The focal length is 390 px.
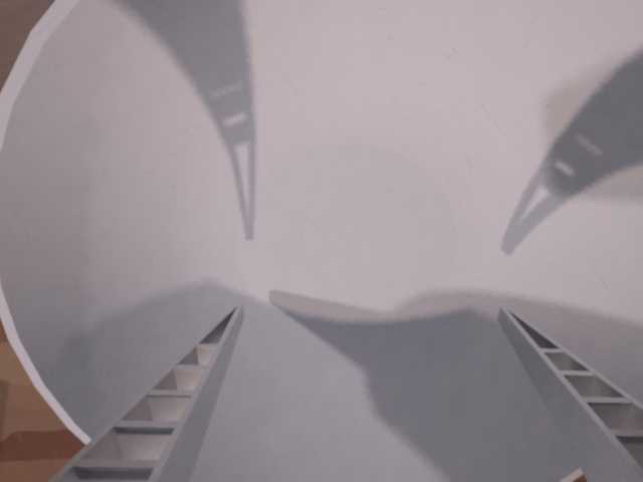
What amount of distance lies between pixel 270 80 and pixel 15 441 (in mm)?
200

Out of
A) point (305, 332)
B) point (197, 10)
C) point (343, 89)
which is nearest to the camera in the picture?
point (197, 10)

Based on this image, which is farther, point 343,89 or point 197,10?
point 343,89

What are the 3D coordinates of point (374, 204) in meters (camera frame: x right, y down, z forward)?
(0.018, -0.012, 0.131)

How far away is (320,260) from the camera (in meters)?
0.14

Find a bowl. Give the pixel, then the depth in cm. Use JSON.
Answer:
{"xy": [358, 219], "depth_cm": 13.3}

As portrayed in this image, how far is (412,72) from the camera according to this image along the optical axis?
4.29 inches

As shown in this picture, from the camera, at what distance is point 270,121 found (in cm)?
12.0

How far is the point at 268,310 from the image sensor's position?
0.483 feet

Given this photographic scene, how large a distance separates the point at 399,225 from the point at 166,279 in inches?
3.25

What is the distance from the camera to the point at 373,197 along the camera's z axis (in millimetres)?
130

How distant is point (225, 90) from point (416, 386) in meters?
0.12

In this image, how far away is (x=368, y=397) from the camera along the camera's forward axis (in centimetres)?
15.3

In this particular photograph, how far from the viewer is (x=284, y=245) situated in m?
0.14

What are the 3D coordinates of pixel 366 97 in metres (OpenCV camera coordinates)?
(0.014, -0.043, 0.117)

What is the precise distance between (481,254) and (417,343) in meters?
0.04

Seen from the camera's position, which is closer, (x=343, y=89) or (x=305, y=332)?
(x=343, y=89)

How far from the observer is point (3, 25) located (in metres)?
0.12
